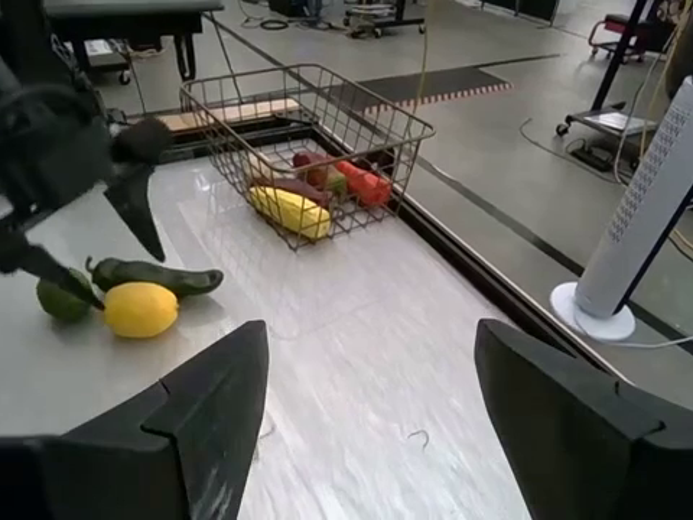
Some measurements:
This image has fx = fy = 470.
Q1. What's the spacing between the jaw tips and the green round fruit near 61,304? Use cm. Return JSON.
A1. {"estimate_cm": 41.8}

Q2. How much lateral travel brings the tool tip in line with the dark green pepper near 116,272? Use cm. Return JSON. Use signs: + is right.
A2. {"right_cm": -22.2}

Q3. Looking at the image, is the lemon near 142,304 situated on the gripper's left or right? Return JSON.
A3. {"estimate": "left"}

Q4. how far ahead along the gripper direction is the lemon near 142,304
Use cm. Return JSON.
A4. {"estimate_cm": 28.4}

